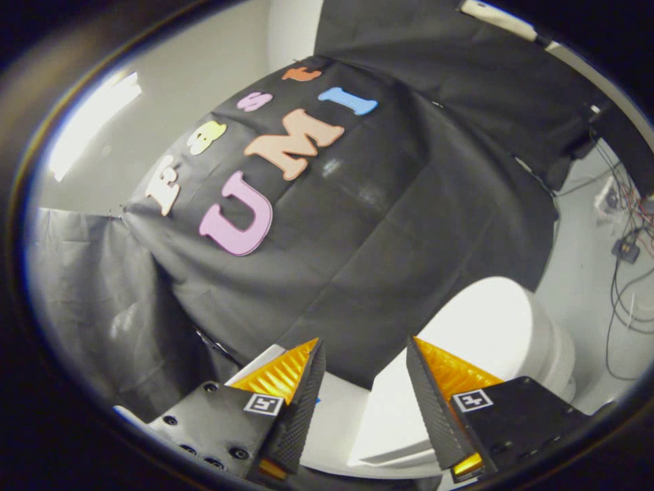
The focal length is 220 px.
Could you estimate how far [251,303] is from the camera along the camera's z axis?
0.738 m

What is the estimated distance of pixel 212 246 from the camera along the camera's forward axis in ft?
2.673

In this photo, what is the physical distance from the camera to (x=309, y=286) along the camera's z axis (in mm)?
720

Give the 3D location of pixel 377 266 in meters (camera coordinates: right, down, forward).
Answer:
(0.159, 0.079, 0.700)

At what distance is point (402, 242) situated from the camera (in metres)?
0.705

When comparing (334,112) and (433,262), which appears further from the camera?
(334,112)

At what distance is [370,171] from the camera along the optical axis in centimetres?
75.6

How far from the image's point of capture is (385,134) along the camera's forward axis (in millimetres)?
777

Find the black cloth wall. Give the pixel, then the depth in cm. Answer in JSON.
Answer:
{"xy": [370, 239], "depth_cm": 72.1}

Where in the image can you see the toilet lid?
(486, 320)

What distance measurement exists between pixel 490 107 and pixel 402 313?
1110mm

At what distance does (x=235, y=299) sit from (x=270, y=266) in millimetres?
200

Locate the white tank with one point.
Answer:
(343,409)

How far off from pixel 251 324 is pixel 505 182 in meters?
1.194

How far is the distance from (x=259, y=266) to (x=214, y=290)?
0.755ft

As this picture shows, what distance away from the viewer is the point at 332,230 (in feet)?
2.440

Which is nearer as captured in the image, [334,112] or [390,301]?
[390,301]

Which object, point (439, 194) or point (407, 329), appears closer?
point (407, 329)

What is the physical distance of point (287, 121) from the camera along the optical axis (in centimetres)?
81.6

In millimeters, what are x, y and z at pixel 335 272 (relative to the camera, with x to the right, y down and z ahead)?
(26, 99, 718)
